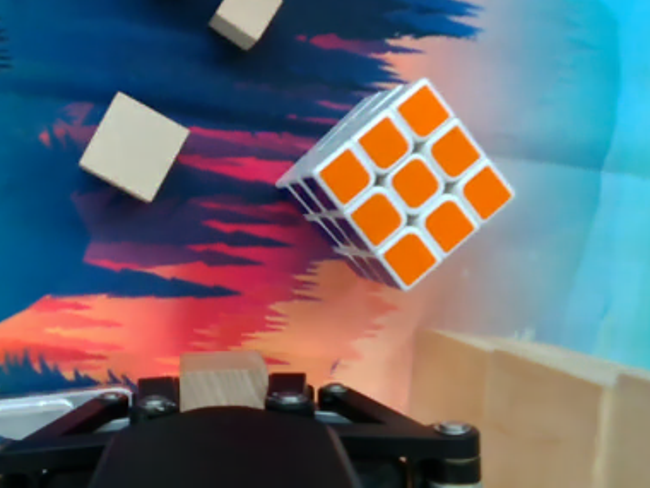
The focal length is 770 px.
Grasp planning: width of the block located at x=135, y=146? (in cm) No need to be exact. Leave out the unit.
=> 3
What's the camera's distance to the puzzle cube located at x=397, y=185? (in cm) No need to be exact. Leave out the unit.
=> 27
